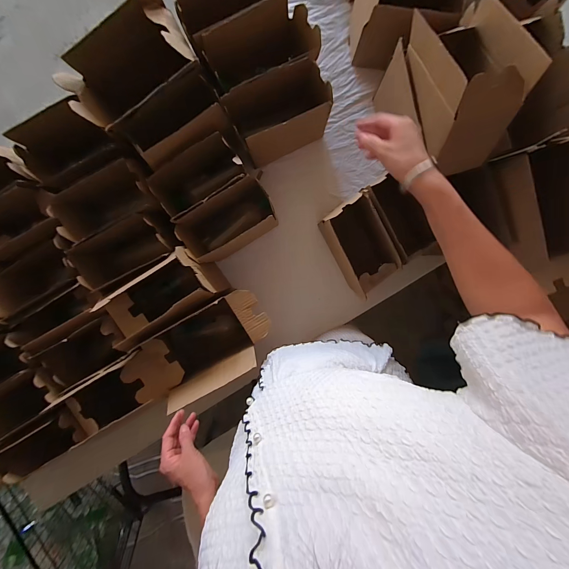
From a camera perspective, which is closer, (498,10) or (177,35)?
(498,10)

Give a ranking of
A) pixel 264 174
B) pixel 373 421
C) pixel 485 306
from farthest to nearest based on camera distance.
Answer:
pixel 264 174, pixel 485 306, pixel 373 421

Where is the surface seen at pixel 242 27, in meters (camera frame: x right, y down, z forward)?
(-0.085, -0.515, 0.556)

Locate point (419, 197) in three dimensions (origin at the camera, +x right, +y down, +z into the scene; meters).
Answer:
(0.197, -0.127, 0.406)

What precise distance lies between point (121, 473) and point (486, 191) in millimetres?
1710

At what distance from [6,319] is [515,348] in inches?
36.56

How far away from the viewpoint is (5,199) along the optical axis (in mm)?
654

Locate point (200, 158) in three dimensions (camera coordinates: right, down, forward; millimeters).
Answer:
(-189, -282, 623)

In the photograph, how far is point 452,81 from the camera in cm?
40.7

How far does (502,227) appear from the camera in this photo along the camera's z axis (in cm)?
57.3

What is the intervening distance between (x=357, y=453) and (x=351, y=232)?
2.090 ft

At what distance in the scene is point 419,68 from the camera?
0.482 metres

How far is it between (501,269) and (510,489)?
0.284 meters

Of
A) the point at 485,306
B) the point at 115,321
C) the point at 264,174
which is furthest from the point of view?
the point at 264,174

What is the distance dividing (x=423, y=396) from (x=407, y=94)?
546mm

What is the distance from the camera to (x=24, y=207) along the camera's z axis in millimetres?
704

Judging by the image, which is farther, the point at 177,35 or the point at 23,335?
the point at 23,335

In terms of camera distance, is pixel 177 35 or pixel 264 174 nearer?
pixel 177 35

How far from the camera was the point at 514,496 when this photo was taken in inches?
6.24

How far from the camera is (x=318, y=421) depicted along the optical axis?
0.276 meters

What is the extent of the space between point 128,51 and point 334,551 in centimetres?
80.1

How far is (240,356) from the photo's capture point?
61.9cm

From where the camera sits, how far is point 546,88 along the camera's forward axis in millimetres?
544
